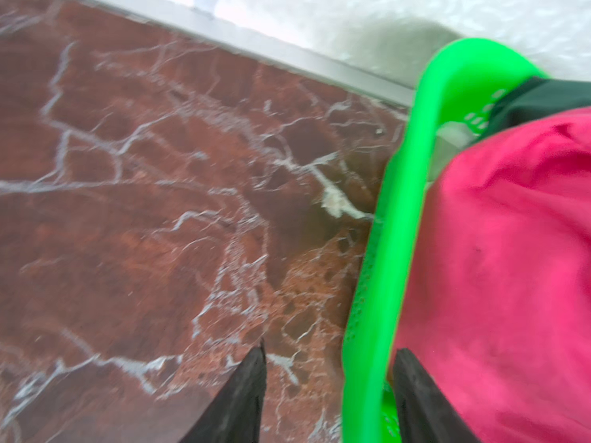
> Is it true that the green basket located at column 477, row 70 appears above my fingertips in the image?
yes
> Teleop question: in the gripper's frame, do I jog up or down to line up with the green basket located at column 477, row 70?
up
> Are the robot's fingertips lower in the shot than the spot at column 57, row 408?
no
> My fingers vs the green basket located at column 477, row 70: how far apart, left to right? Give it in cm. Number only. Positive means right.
10.0
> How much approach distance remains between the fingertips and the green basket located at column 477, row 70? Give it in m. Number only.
0.130
